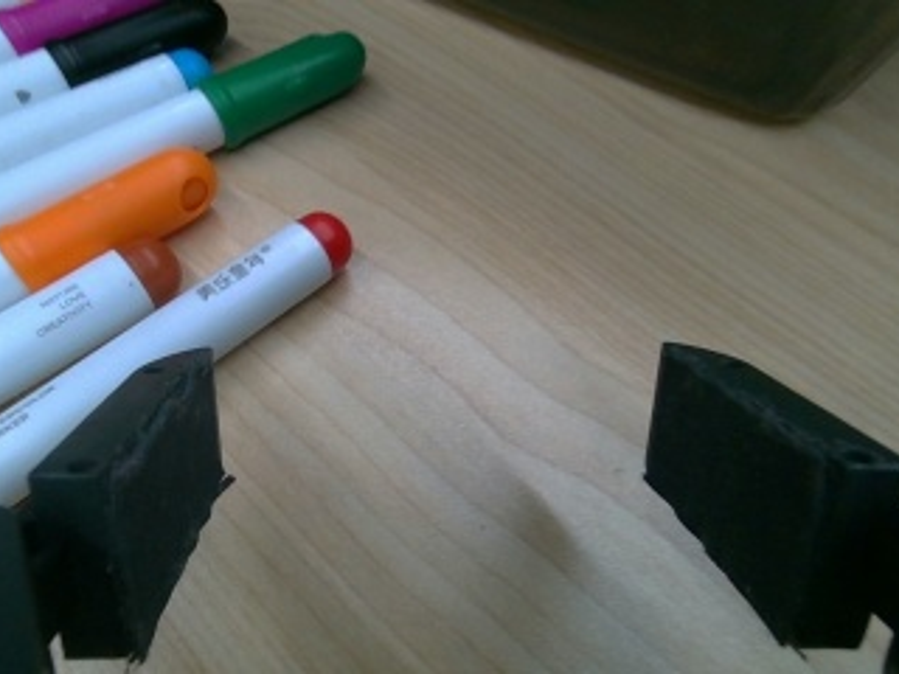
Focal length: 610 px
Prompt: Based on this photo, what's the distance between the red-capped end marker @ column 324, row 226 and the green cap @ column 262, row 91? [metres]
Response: 0.046 metres

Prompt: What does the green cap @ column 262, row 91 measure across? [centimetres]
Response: 1.6 centimetres

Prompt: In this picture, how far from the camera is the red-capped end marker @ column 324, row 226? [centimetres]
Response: 13.4 centimetres

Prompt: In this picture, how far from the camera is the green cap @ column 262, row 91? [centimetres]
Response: 15.3 centimetres

